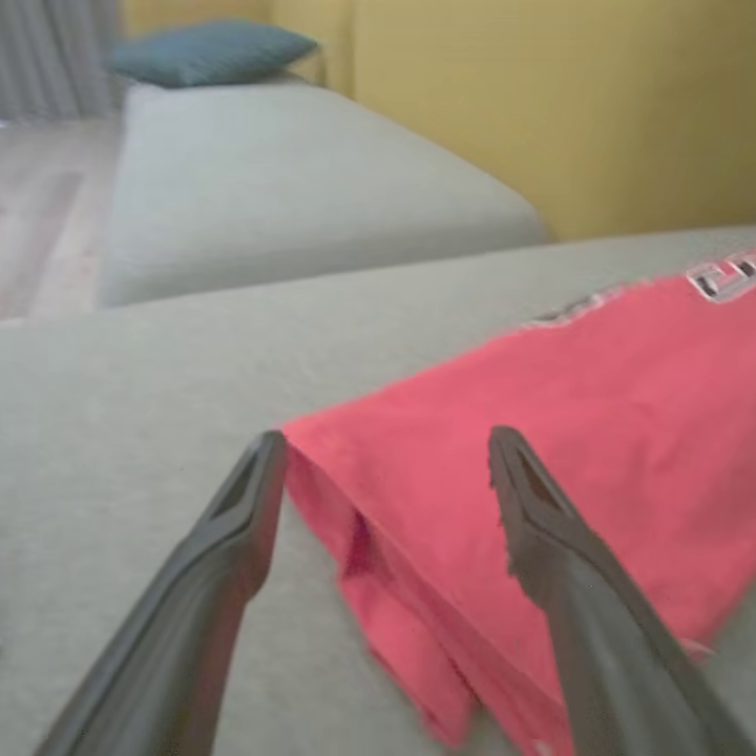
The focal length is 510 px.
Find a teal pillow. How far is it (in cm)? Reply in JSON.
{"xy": [232, 50], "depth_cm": 140.6}
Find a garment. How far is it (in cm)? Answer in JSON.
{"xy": [652, 384], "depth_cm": 22.0}
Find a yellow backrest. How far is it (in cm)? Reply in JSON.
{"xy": [633, 106], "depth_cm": 56.9}
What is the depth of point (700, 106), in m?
0.555
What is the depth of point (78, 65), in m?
2.867
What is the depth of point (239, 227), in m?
0.566
